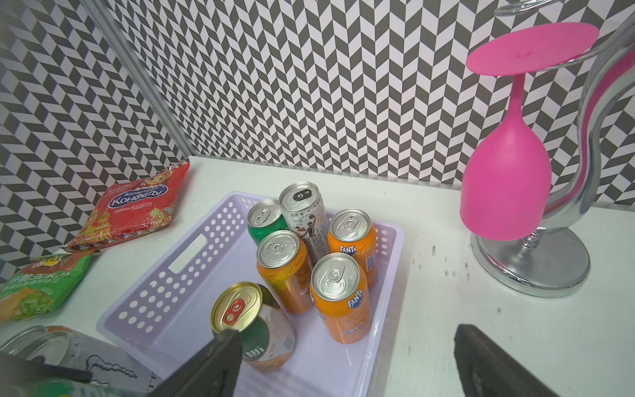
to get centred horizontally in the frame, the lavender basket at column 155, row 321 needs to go right.
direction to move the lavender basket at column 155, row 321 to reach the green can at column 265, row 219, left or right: right
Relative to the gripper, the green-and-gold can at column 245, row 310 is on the left.
